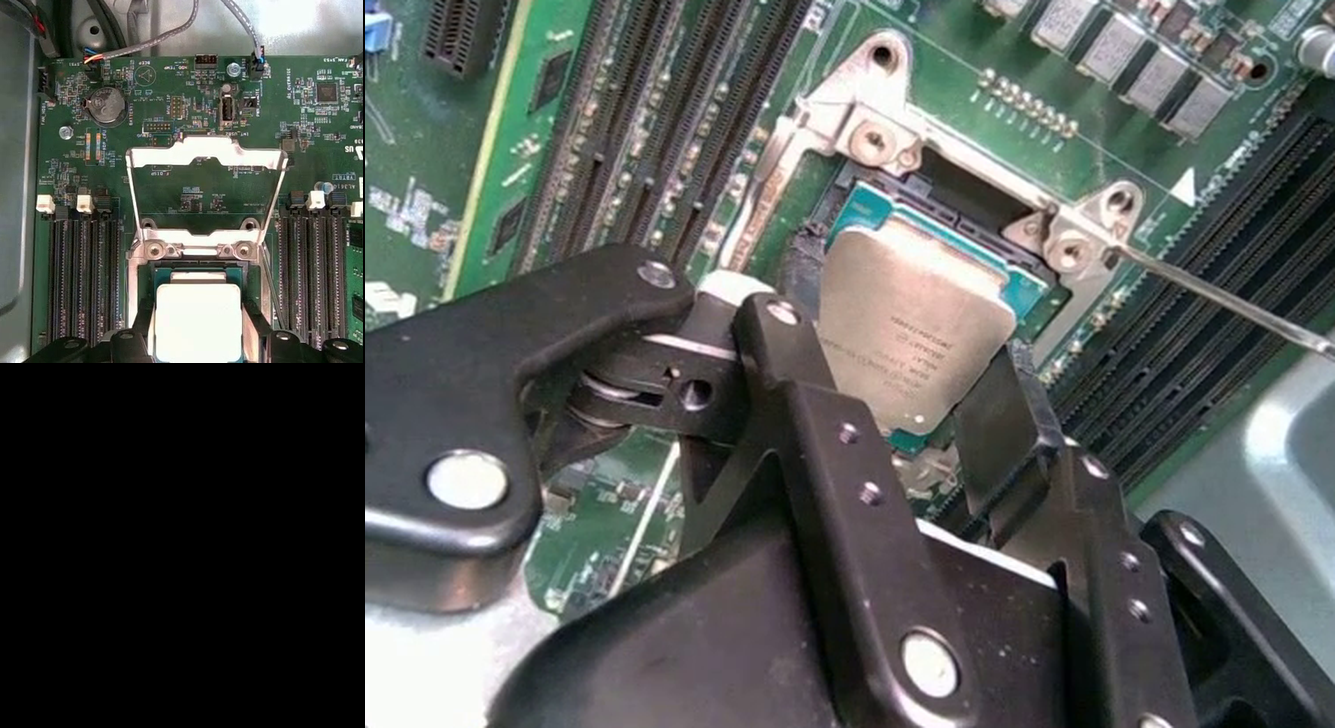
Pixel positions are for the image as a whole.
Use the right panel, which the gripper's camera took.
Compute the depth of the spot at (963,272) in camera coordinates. 14.1 cm.
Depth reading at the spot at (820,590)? 6.9 cm.
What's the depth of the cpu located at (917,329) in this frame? 14.6 cm.
